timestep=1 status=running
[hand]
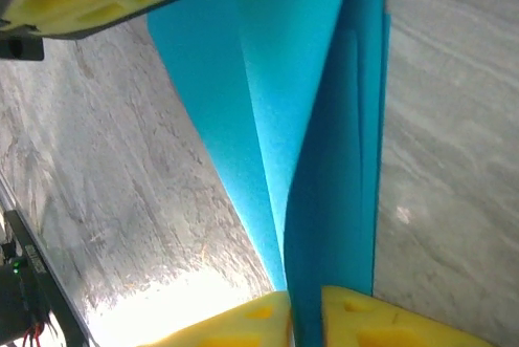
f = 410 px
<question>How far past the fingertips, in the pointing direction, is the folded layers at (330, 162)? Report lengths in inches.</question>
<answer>0.4 in.</answer>
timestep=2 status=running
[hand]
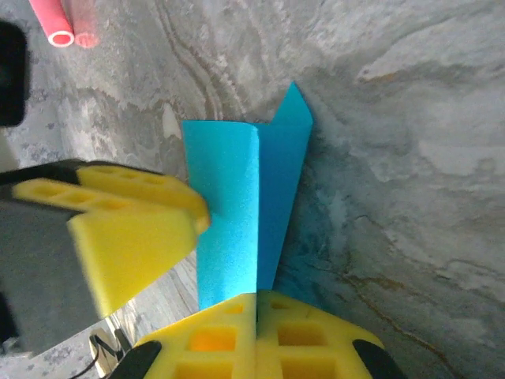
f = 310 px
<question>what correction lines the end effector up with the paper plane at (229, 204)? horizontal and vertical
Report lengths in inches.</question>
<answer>Left: 0.4 in / up: 0.8 in.</answer>
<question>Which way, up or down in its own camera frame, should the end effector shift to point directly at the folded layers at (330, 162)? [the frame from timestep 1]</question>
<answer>Up.</answer>
